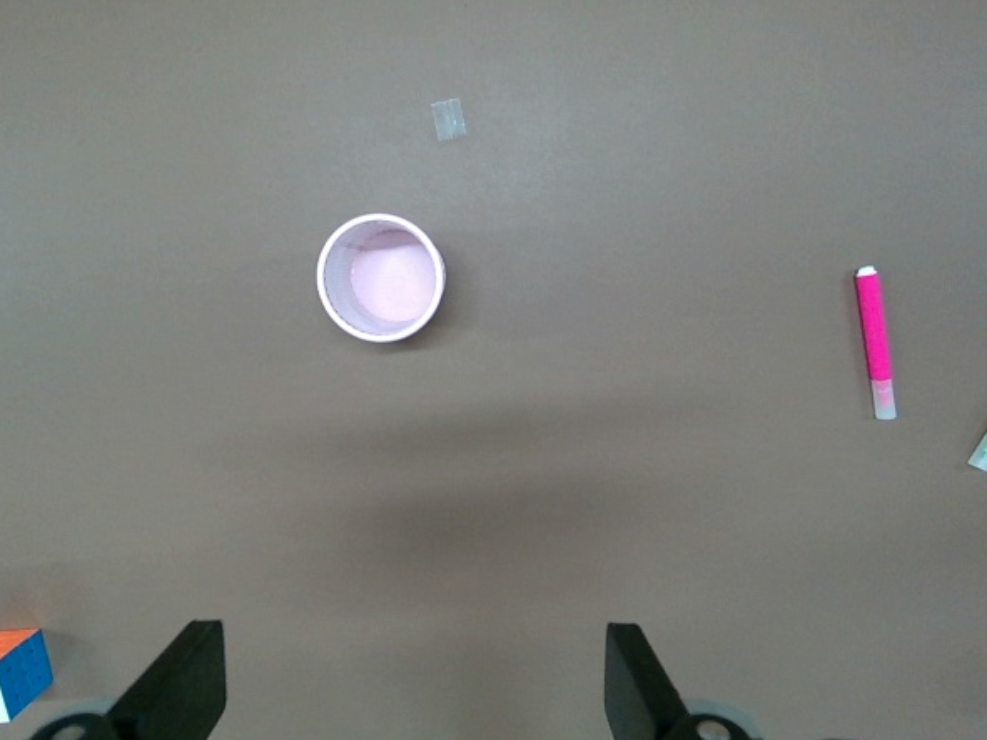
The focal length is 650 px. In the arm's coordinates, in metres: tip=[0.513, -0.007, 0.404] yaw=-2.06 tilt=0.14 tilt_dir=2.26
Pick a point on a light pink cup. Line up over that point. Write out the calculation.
Light pink cup: at (379, 276)
Spot straight below the gripper: (471, 362)
Gap right in the image ~ -0.077 m
Gap up in the image ~ 0.076 m
Image right, in the arm's axes = (cos(yaw), sin(yaw)) = (cos(-2.06), sin(-2.06)) = (-0.470, -0.883)
Image up, in the arm's axes = (-sin(yaw), cos(yaw)) = (0.883, -0.470)
Move = gap right * image right + gap up * image up = -0.077 * (-0.470, -0.883) + 0.076 * (0.883, -0.470) = (0.103, 0.032) m
New position = tip + move = (0.513, -0.007) + (0.103, 0.032) = (0.616, 0.025) m
Length of the move = sqrt(0.103**2 + 0.032**2) = 0.108 m
Lined up before moving (within 0.02 m)? 0.108 >= 0.02, so no
